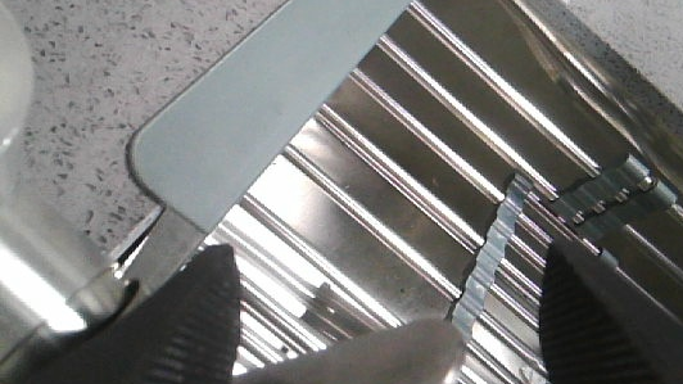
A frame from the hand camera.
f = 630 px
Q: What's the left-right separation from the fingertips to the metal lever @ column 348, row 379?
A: 0.8 centimeters to the left.
